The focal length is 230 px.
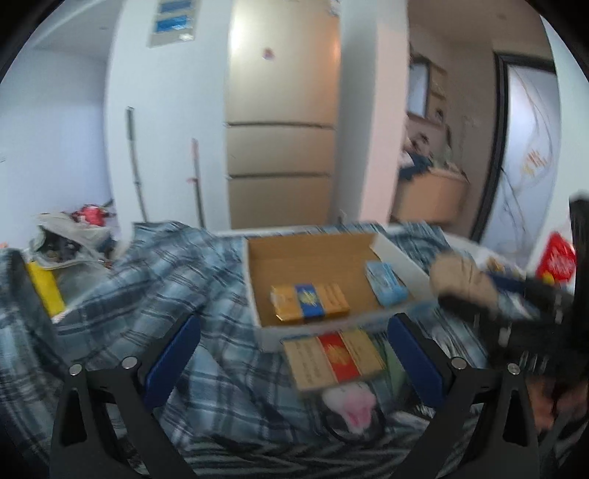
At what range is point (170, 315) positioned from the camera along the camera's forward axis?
0.211m

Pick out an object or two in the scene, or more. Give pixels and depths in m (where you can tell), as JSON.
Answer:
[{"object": "tall beige cabinet", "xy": [282, 147], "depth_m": 0.979}, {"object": "plaid blanket", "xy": [147, 280], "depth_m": 0.262}, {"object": "open cardboard box", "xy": [254, 273]}]

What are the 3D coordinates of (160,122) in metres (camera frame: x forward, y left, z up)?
(1.133, 0.886, 0.837)

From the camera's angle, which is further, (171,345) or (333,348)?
(333,348)

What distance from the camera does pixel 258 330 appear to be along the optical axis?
193 mm

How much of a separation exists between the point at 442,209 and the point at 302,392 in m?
1.852

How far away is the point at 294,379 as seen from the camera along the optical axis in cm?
16.9

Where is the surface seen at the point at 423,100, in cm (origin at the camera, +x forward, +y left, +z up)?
(144.6, -115.1, 131.7)

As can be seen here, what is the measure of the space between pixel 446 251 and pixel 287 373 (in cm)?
35.1

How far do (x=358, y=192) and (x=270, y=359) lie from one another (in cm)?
130.0

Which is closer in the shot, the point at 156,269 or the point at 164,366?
the point at 164,366

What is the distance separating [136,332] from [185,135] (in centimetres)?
144.5

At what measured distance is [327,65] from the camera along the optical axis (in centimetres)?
80.6

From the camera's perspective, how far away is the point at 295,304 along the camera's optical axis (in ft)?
0.835

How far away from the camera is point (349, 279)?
33.5 cm

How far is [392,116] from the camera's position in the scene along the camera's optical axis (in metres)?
1.075

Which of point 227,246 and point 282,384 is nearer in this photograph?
point 282,384

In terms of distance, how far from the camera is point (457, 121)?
147.3 centimetres
